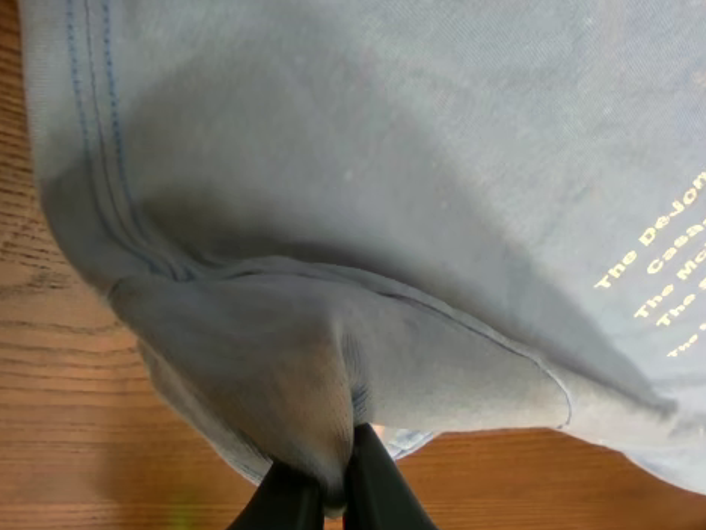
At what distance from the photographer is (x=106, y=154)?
0.129 meters

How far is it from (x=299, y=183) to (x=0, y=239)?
0.287 ft

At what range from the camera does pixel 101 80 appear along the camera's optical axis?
0.389ft

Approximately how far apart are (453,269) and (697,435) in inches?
10.48

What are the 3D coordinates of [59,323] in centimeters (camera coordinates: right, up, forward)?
(-9.6, -1.9, 15.7)

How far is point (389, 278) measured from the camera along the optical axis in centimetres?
17.9

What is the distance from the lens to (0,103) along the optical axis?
118 mm

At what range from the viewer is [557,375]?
0.787 feet

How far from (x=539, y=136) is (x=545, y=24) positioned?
0.035m

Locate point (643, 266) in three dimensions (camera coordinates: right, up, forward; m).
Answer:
(0.128, -0.001, 0.219)

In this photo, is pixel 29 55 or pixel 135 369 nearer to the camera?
pixel 29 55

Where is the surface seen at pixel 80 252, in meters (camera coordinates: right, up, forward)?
(-0.081, 0.004, 0.142)

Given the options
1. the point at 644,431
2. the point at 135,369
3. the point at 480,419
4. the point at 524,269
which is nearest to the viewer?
the point at 135,369

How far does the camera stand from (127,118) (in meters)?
0.125

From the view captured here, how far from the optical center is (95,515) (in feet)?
0.711

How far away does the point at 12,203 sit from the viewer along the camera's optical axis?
0.433 ft

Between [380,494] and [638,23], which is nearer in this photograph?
[380,494]

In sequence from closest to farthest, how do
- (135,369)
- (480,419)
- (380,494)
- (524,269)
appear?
(380,494), (135,369), (524,269), (480,419)

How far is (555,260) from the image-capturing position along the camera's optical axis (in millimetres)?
201

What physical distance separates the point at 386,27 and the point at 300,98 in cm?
2.9

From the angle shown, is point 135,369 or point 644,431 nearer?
point 135,369

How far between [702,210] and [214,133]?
20.2 centimetres

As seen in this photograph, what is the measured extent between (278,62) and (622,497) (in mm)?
403
